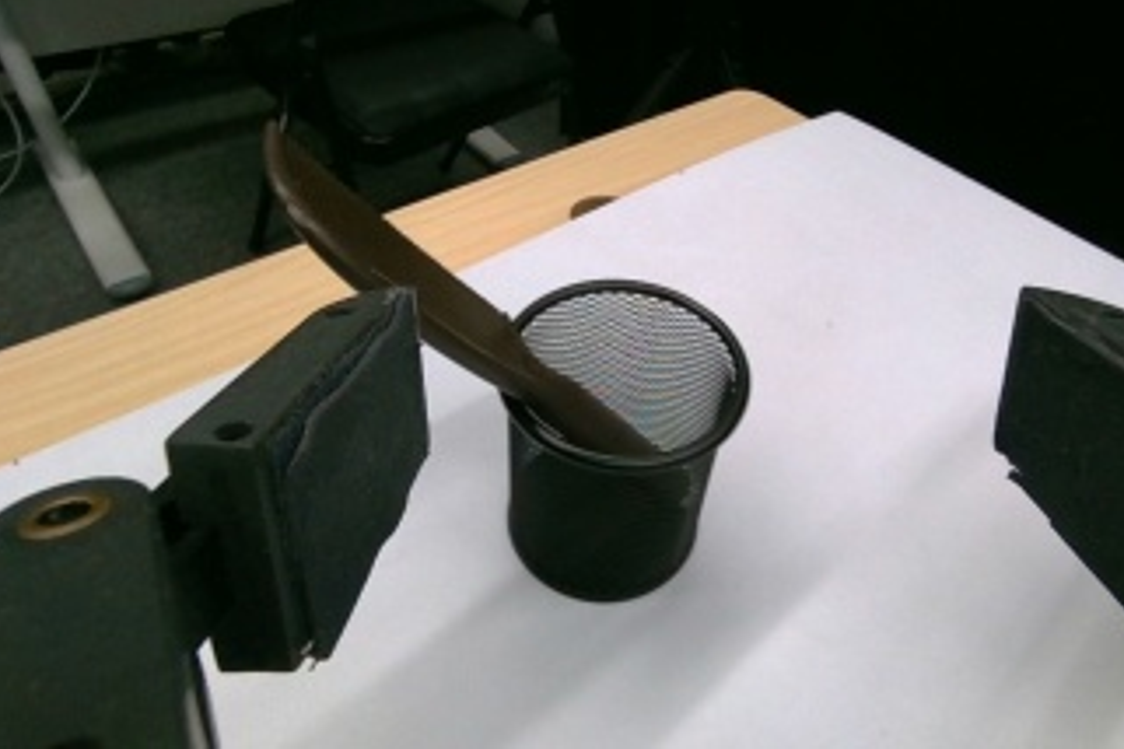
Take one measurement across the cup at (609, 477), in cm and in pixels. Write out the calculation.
Physical span ≈ 12.6 cm
Edge pixels: (588, 596), (645, 286)
Span in pixels = √((645 − 588)² + (596 − 286)²) = 315 px
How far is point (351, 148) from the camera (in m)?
0.986
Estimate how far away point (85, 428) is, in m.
0.359
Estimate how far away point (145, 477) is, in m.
0.322
